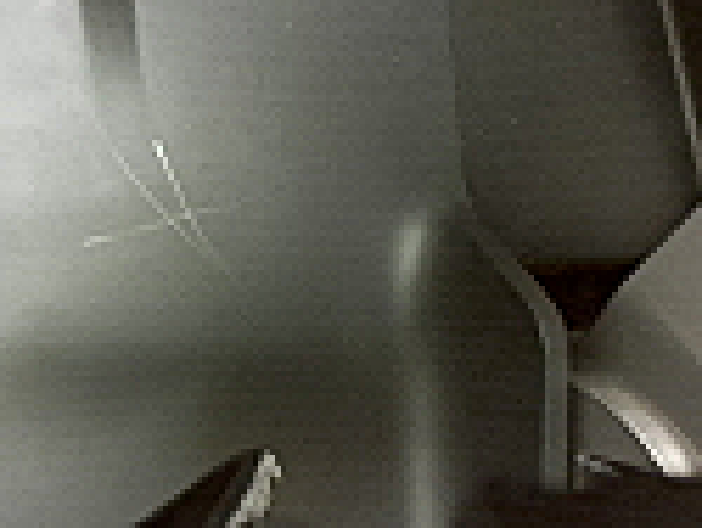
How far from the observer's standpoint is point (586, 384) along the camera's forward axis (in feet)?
0.58

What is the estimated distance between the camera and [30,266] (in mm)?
148

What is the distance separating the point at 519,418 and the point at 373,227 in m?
0.09

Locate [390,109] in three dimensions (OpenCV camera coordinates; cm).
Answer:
(1.5, -6.1, 20.1)

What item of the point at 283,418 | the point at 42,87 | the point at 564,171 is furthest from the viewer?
the point at 564,171

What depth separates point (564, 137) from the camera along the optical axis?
279mm

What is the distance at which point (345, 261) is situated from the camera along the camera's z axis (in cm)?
19.1

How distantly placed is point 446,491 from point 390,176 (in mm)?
123

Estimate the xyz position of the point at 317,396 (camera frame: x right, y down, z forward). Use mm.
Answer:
(-13, 49, 185)

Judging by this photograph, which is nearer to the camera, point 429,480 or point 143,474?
point 143,474

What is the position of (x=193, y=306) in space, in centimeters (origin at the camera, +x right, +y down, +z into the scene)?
(-5.3, 1.4, 16.8)

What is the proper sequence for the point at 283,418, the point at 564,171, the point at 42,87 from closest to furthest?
1. the point at 42,87
2. the point at 283,418
3. the point at 564,171

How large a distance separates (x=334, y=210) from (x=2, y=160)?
0.11m

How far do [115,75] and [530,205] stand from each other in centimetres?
20.3

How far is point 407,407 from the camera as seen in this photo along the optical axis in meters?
0.19

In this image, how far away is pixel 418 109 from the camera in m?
0.21

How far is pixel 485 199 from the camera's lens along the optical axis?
0.841ft

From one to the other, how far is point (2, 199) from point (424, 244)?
0.14 m

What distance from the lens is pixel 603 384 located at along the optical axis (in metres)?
0.18

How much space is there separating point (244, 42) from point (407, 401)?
14.4cm

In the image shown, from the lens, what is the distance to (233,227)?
17.4 centimetres

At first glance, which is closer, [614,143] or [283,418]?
[283,418]
